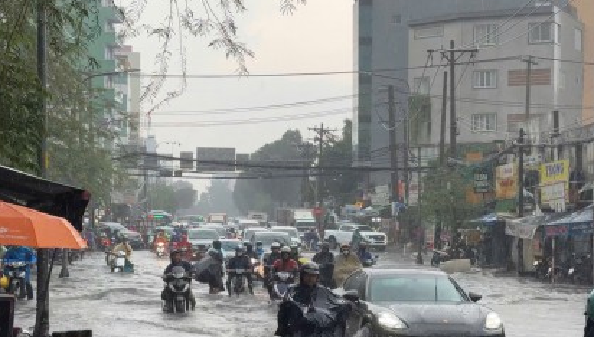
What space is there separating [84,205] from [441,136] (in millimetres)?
61819

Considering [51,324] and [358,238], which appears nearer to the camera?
[51,324]

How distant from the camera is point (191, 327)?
25872mm

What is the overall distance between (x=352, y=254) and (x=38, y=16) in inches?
807

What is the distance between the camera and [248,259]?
3548 centimetres

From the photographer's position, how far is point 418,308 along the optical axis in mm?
18636

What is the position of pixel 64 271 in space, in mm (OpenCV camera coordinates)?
(-7199, 3190, 44629)

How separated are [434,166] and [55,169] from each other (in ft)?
104

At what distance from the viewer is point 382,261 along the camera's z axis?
2487 inches

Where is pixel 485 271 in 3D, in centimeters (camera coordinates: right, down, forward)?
(761, 417, 5790)

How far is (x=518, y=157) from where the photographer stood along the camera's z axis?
61472 millimetres

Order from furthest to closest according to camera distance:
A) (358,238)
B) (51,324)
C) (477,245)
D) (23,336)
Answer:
(477,245), (358,238), (51,324), (23,336)

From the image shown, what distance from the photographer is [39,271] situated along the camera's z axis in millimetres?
19893

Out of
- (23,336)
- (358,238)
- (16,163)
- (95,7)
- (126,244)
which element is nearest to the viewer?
(23,336)

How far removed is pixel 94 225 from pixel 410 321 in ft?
207

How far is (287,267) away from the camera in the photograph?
29.7m

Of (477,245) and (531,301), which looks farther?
(477,245)

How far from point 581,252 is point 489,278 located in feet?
11.8

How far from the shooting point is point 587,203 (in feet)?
168

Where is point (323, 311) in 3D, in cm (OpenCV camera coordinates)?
(29, 154, 1541)

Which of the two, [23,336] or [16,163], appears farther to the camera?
[16,163]

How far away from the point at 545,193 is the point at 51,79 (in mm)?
25358

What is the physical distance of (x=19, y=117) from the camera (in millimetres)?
16606
